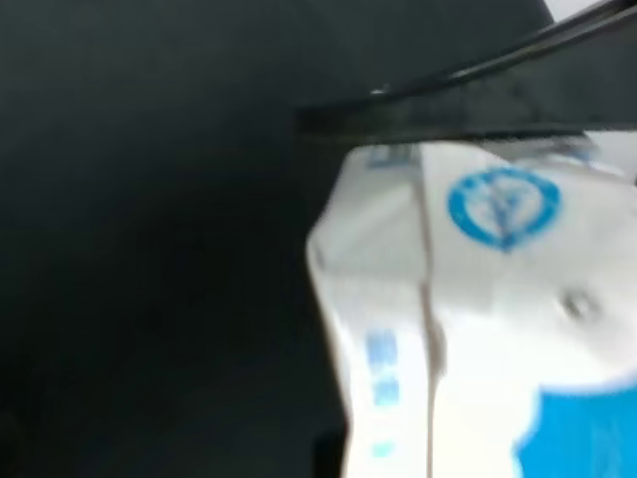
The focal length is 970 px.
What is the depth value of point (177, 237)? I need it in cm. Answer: 40.9 centimeters from the camera.
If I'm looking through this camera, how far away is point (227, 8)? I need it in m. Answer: Looks like 0.438 meters.
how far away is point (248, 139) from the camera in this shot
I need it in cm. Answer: 44.2 centimeters or so.
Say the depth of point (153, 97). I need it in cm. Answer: 40.1 centimeters.
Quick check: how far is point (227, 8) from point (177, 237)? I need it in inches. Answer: Roughly 4.2 inches in a straight line.
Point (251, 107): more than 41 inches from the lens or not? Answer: No.
